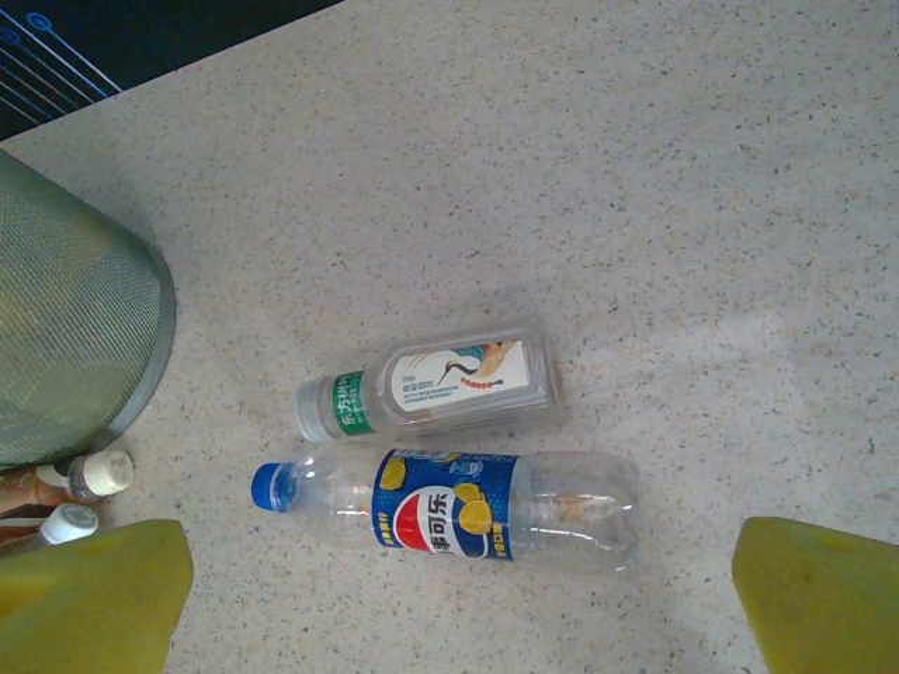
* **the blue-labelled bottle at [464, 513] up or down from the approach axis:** down
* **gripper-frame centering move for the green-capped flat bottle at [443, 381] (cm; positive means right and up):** -0.7, -8.1
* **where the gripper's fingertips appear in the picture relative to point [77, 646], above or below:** above
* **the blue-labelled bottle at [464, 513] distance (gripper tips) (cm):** 19.5
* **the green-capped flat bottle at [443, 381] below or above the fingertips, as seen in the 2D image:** above
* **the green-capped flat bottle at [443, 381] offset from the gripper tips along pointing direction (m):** 0.195
